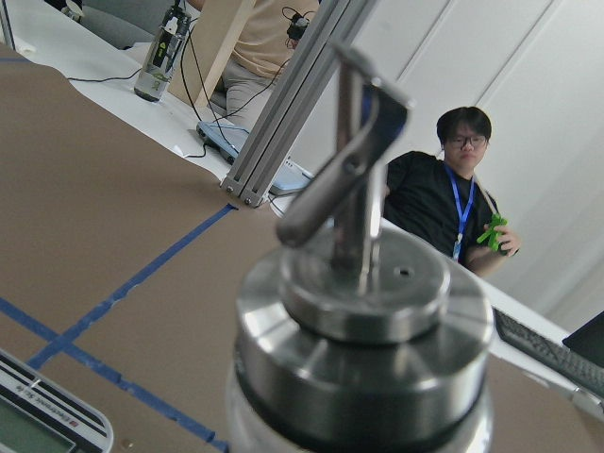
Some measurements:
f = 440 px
[request] Would the spot at pixel x=543, y=360 be farther from the viewpoint than the spot at pixel x=444, y=29?
Options: Yes | No
[reply] No
[request] What is the depth value of the spot at pixel x=214, y=70?
Options: 66 cm | 128 cm | 34 cm | 18 cm
[reply] 128 cm
[request] Depth of the spot at pixel x=215, y=156 from the viewer?
Options: 107 cm | 29 cm | 55 cm
[reply] 107 cm
[request] In this photo, does the spot at pixel x=243, y=216 lie less than 100 cm from the point the shot was taken from?
Options: Yes | No
[reply] Yes
[request] Estimate the camera's range to the spot at pixel x=48, y=16.
Options: 321 cm | 203 cm | 128 cm | 81 cm
[reply] 128 cm
[request] how far apart the spot at pixel x=414, y=327 and the spot at pixel x=543, y=360
Options: 230 cm | 109 cm
[reply] 109 cm
[request] Is the spot at pixel x=414, y=327 more distant from the camera than 6 cm?
Options: No | Yes
[reply] Yes
